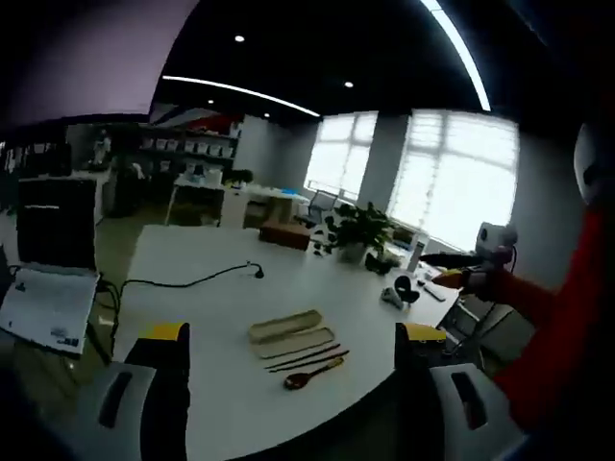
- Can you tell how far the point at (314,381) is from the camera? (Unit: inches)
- 15.0 inches.
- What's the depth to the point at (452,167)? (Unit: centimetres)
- 201.8 centimetres.
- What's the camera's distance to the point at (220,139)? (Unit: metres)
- 5.017 metres.
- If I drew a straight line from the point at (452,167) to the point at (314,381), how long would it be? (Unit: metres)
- 2.818 metres.
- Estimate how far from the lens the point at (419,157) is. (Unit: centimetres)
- 242.2 centimetres.
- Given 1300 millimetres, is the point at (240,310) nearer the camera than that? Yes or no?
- Yes.
